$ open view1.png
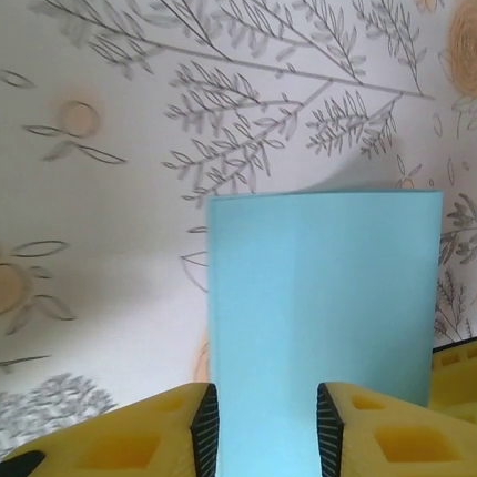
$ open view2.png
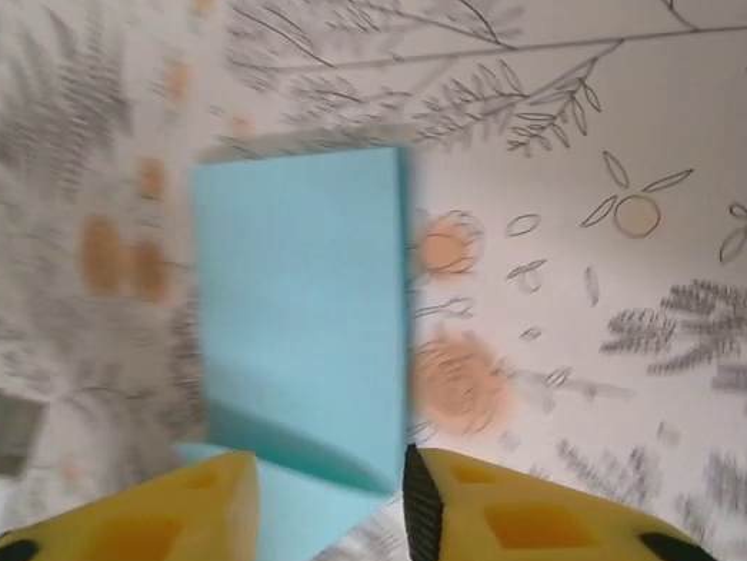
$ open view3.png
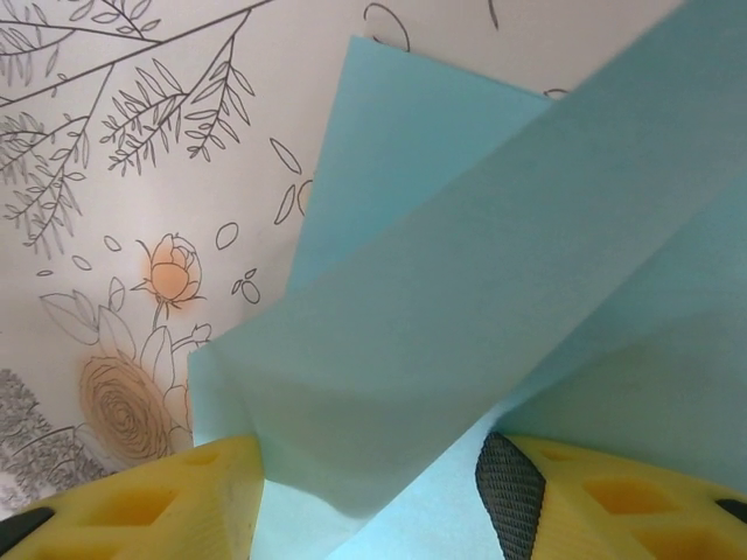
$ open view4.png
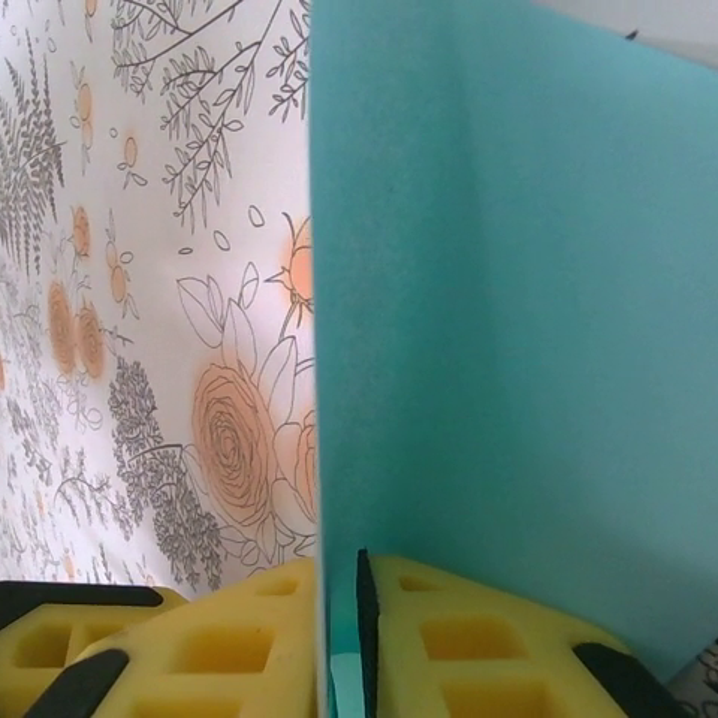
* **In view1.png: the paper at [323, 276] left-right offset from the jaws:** Right 20 mm.
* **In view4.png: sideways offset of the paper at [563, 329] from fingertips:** Right 24 mm.
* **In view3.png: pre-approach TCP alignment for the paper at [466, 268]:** Right 14 mm / up 41 mm.
